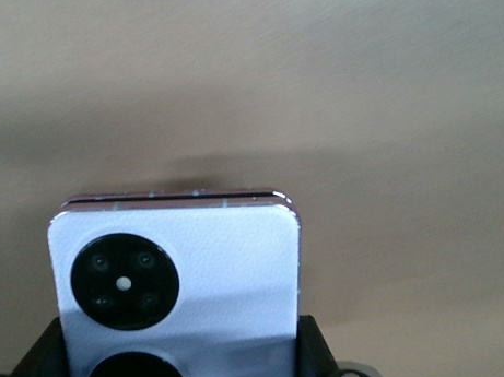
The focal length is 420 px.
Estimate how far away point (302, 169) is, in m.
0.179
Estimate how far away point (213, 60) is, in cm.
16.5
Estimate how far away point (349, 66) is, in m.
0.168
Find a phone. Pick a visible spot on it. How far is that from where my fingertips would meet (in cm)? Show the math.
Where the fingertips would meet: pixel (184, 328), depth: about 16.4 cm
Phone: pixel (177, 284), depth: about 12.1 cm
Forward = object depth - fingertip depth = 12.1 - 16.4 = -4.3 cm
Right of the fingertips: about 0.1 cm
Down from the fingertips: about -2.8 cm
Total distance = sqrt(forward^2 + right^2 + down^2) = sqrt((-4.3)^2 + 0.1^2 + (-2.8)^2) = 5.1 cm
